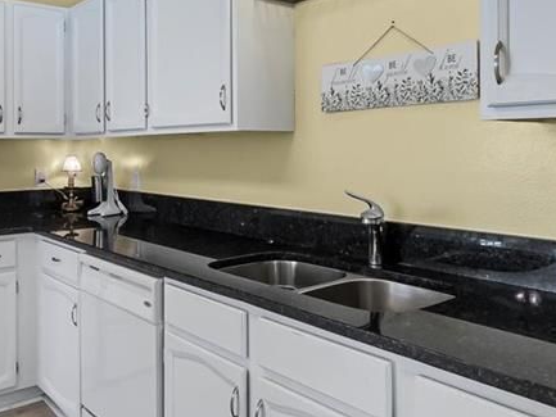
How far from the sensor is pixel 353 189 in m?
2.25

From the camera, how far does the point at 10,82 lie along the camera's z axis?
319 cm

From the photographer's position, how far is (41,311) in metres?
2.92

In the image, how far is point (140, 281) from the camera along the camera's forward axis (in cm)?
208

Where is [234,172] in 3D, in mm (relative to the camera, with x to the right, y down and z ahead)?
(-217, -178, 2786)

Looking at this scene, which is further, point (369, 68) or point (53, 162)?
point (53, 162)

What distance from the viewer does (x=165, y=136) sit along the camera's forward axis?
10.4ft

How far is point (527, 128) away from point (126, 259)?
137 cm

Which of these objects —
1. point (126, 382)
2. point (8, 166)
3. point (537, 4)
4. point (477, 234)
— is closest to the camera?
point (537, 4)

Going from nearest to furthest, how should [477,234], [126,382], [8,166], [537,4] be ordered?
[537,4] < [477,234] < [126,382] < [8,166]

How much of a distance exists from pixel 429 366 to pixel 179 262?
1.05m

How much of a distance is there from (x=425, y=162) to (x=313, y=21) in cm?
75

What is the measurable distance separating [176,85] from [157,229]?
76cm

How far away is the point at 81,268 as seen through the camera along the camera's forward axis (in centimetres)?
248

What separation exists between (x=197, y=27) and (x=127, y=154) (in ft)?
4.57

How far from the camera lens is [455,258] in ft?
6.37

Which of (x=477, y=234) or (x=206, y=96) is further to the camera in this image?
(x=206, y=96)

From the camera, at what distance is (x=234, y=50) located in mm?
2206

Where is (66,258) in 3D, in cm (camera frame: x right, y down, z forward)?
(-97, 22, 263)

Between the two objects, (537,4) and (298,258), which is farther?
(298,258)

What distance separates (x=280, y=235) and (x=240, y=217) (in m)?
0.28

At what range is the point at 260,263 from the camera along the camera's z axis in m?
2.28

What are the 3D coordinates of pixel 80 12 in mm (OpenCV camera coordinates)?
(-1144, -1133, 3204)
